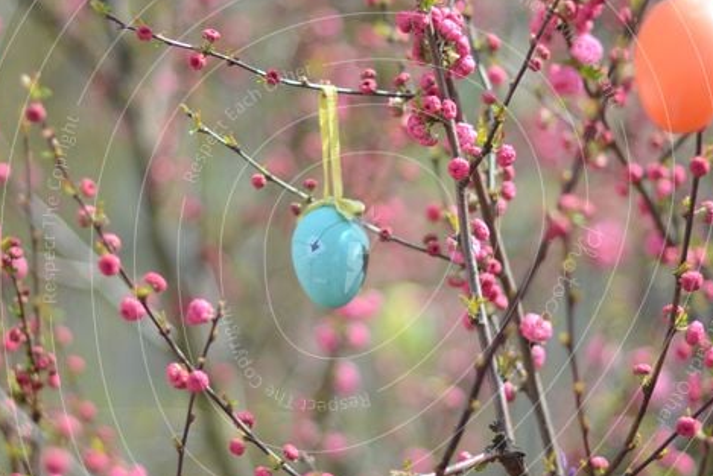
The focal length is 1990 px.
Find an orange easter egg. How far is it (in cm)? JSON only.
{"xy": [690, 60], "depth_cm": 85.5}
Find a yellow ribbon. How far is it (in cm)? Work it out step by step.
Pixel: (333, 155)
Endpoints: (324, 82), (347, 218)
Size in pixels = √((347 - 324)² + (218 - 82)²) = 138 px
Real size ≈ 5.7 cm
Distance = focal length × real size / size in pixels = 1990 × 5.7 / 138 = 82.2 cm
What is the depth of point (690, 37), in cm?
85.9
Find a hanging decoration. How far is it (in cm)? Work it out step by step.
Pixel: (330, 225)
Endpoints: (330, 85), (332, 307)
Size in pixels = √((332 - 330)² + (307 - 85)²) = 222 px
Real size ≈ 9.0 cm
Distance = focal length × real size / size in pixels = 1990 × 9.0 / 222 = 80.7 cm
